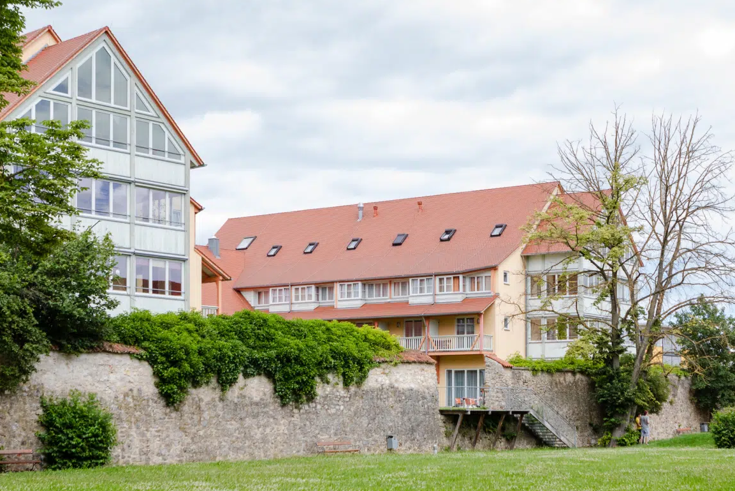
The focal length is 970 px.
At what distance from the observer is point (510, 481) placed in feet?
64.7

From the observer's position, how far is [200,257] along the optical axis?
162 feet

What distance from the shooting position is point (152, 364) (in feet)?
105

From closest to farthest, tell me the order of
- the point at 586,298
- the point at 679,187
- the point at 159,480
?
1. the point at 159,480
2. the point at 679,187
3. the point at 586,298

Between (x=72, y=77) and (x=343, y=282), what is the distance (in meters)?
26.4

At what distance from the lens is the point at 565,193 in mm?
46558

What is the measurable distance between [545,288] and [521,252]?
16.5ft

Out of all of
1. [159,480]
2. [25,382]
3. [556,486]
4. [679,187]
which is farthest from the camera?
[679,187]

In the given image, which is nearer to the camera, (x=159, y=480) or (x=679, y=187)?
(x=159, y=480)

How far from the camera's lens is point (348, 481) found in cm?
2064

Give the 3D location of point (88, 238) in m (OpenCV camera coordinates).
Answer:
(-8.29, -0.20, 29.88)

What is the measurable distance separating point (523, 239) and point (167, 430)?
22.9 meters

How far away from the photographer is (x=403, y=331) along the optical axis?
60.9 metres

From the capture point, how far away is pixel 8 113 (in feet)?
127

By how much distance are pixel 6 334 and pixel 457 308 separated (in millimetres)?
34093

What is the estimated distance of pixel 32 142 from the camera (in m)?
21.6

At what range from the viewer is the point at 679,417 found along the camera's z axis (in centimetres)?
5612

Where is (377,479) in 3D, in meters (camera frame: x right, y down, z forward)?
(0.23, 5.04, 20.90)

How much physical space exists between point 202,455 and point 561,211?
68.7ft

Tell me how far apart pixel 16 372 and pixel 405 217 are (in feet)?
137

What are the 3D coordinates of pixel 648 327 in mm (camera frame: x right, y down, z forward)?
(13388, 3890, 45236)

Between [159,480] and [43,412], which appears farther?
[43,412]
